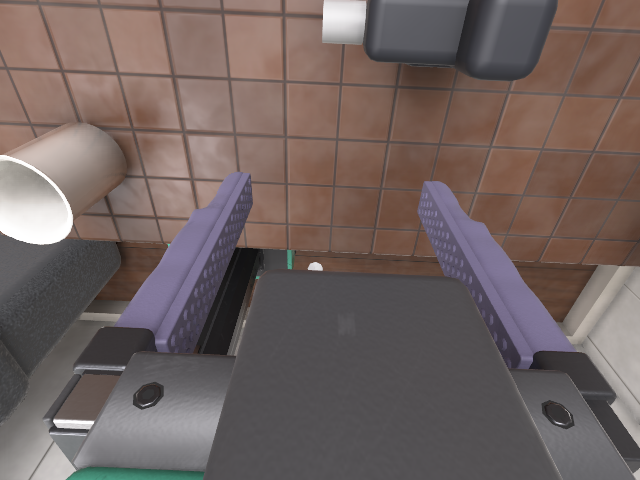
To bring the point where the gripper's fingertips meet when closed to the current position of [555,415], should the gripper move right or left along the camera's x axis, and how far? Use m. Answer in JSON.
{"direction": "right", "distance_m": 0.031}

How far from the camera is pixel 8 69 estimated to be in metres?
0.310

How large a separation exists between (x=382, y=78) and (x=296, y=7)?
0.091 metres

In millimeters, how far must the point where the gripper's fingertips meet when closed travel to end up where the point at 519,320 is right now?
100

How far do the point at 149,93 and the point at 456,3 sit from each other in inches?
10.57

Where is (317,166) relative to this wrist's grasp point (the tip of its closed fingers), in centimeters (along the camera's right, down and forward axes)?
(-1.0, -5.2, 18.6)

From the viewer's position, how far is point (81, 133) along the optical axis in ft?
1.038

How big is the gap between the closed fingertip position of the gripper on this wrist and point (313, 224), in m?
0.226

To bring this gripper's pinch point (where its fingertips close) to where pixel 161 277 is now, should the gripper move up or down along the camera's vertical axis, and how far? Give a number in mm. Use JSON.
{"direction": "down", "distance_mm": 33}

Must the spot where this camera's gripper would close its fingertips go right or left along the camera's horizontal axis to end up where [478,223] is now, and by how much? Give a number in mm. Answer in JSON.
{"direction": "right", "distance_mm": 51}

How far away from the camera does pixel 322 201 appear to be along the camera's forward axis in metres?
0.376

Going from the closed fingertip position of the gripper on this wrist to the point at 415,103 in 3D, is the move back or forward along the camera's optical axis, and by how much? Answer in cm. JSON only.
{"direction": "forward", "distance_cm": 14.9}

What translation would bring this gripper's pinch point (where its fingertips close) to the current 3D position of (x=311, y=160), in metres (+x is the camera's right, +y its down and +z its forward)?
(-0.016, -0.058, 0.183)

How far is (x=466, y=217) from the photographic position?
133mm

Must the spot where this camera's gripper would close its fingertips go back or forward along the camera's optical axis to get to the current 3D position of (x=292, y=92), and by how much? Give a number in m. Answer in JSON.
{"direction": "forward", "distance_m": 0.147}

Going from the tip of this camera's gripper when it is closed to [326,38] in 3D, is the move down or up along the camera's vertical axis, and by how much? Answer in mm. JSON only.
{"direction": "up", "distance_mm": 96}

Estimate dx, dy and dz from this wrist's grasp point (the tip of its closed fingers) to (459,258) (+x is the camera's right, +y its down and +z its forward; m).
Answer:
(0.039, 0.029, -0.050)

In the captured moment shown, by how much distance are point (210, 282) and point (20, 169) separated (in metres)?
0.318

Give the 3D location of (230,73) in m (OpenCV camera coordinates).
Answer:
(-0.079, -0.148, 0.306)

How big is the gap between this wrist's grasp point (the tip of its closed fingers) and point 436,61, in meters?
0.097
